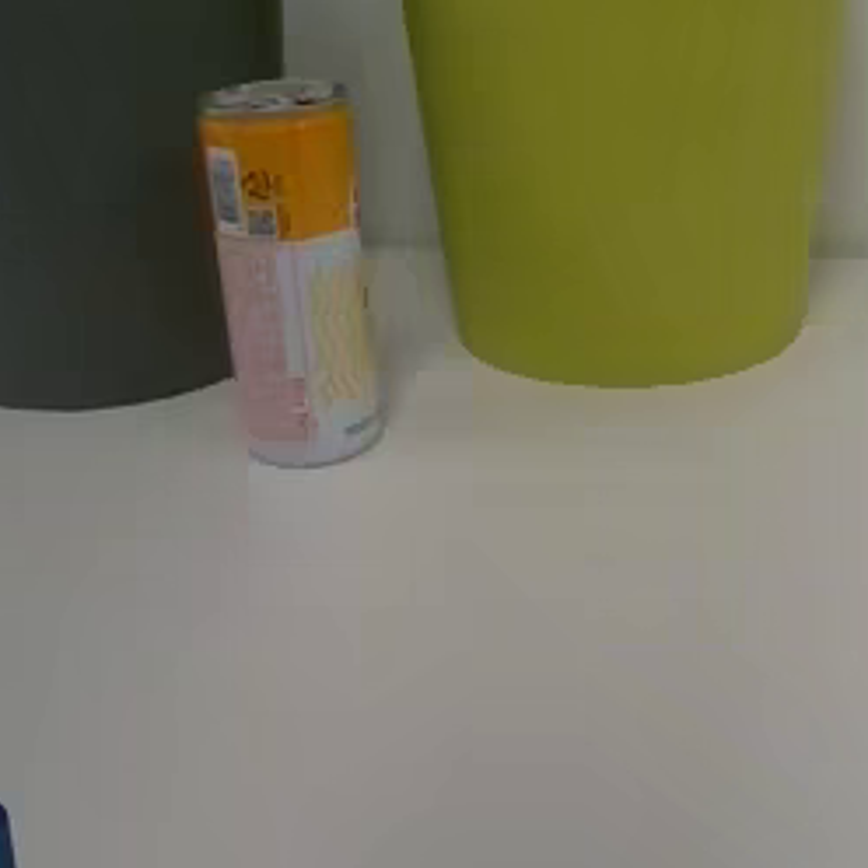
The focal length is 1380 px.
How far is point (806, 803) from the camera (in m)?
0.333
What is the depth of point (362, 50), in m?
0.701
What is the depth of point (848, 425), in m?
0.523
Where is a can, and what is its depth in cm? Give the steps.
Pixel: (281, 183)
Edges: (271, 81), (310, 464)
Size in pixels = √((310 − 271)² + (464 − 81)²) = 385 px
Actual size ≈ 13.8 cm
Depth = focal length × actual size / size in pixels = 1380 × 13.8 / 385 = 49.5 cm
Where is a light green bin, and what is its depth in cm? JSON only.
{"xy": [624, 64], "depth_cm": 49.8}
